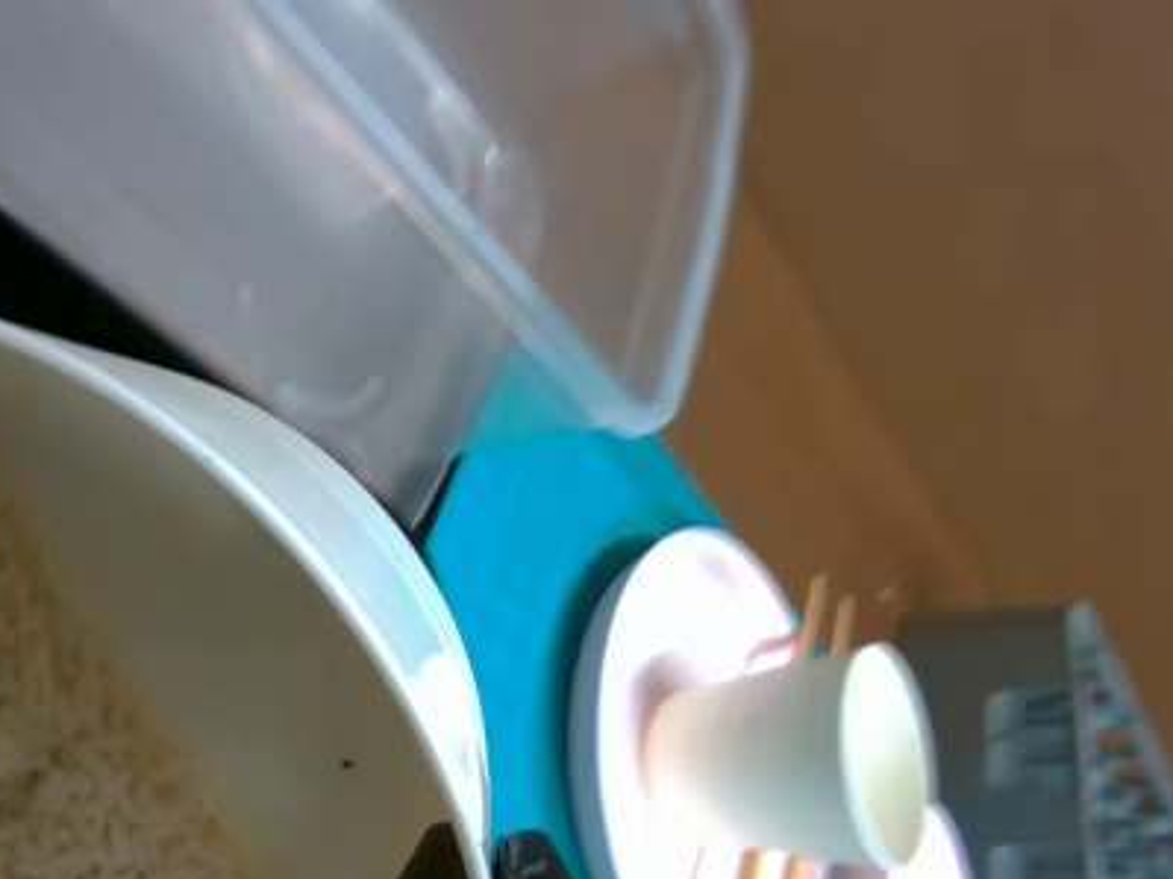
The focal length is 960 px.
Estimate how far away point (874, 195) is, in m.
0.56
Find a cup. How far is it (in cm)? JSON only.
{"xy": [789, 751], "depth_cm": 31.5}
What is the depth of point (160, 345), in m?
0.24
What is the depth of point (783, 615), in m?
0.45
